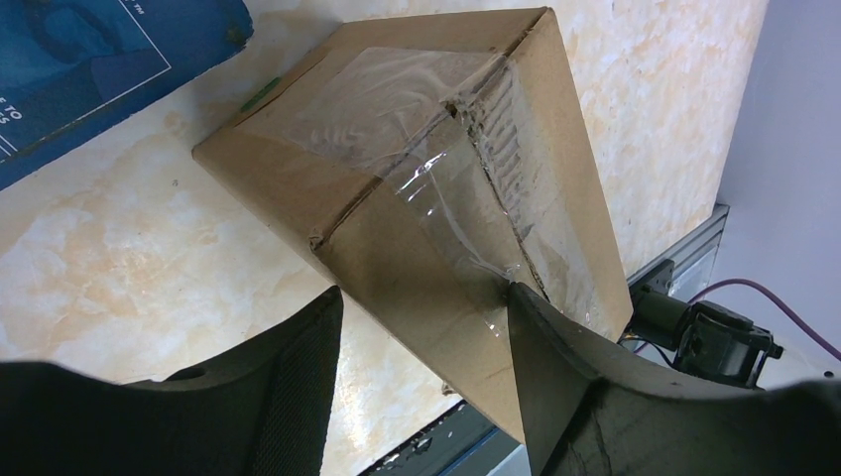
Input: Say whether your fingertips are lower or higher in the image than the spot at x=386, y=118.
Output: lower
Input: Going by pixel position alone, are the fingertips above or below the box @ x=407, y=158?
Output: below
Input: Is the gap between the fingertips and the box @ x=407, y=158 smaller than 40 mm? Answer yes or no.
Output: no
